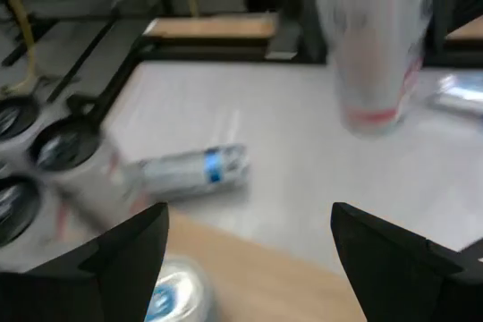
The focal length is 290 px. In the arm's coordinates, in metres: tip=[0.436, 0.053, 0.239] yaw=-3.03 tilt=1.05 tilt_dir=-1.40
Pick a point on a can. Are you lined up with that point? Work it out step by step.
Can: pixel (18, 227)
Going straight down, the gripper lands: below the picture
Offset right in the picture ≈ -0.135 m
Offset up in the picture ≈ 0.024 m
Picture right, in the arm's axes = (cos(yaw), sin(yaw)) = (cos(-3.03), sin(-3.03)) = (-0.994, -0.111)
Picture up, in the arm's axes = (-sin(yaw), cos(yaw)) = (0.111, -0.994)
Move = offset right × picture right + offset up × picture up = -0.135 × (-0.994, -0.111) + 0.024 × (0.111, -0.994) = (0.137, -0.009) m
Goal = tip + move = (0.436, 0.053) + (0.137, -0.009) = (0.573, 0.044) m
Distance to move = √(0.137² + (-0.009)²) = 0.137 m
Lined up (within 0.02 m)? 0.137 ≥ 0.02, so no
